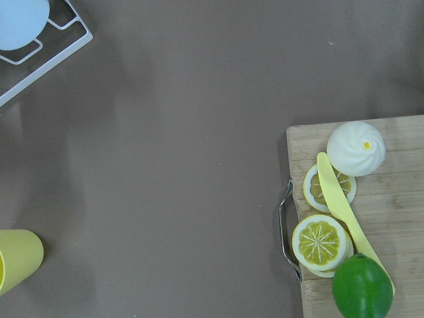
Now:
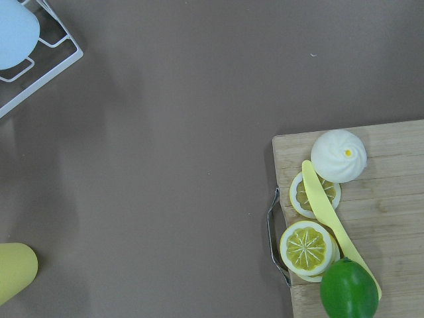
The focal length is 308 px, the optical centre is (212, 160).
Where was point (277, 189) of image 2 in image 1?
[290, 181]
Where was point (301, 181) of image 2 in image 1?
[316, 173]
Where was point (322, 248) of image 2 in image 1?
[336, 243]
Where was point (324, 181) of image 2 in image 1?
[339, 174]
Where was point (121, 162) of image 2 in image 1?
[130, 150]
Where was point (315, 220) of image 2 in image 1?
[329, 214]
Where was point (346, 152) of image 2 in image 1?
[365, 144]
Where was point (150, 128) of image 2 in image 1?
[160, 115]
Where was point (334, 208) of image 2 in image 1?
[349, 202]
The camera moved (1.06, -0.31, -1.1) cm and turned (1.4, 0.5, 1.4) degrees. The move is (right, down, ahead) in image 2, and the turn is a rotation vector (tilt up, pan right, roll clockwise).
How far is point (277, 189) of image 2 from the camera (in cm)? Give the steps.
In image 1: (290, 181)
Lens distortion: small
Without the rotation = (290, 181) rotated by (-1.4, -0.5, -1.4) degrees = (288, 187)
Parallax in x = 288 - 277 = 11 px
Pixels from centre = 288 - 212 = 76 px
Depth = (focal length * move right - pixels from centre * move ahead) / parallax = (308 * 1.06 - 76 * (-1.1)) / 11 = (326.48 - (-83.6)) / 11 = 410.08 / 11 = 37.3 cm
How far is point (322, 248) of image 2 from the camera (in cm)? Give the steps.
In image 1: (336, 243)
Lens distortion: small
Without the rotation = (336, 243) rotated by (-1.4, -0.5, -1.4) degrees = (336, 248)
Parallax in x = 336 - 322 = 14 px
Pixels from centre = 336 - 212 = 124 px
Depth = (focal length * move right - pixels from centre * move ahead) / parallax = (308 * 1.06 - 124 * (-1.1)) / 14 = (326.48 - (-136.4)) / 14 = 462.88 / 14 = 33.1 cm
